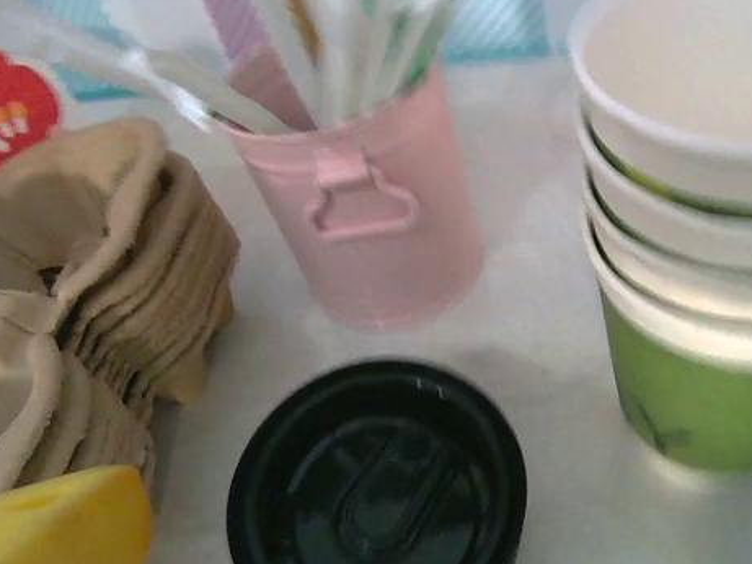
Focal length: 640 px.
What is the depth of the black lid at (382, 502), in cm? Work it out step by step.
Physical size ~ 9.0 cm
Edge pixels: (229, 502), (526, 502)
Apparent size = 526 - 229 = 297 px
Distance from the camera = focal length * physical size / apparent size = 640 * 9.0 / 297 = 19.4 cm
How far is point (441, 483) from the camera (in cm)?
21.2
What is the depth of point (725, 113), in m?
0.160
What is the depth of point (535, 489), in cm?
24.2
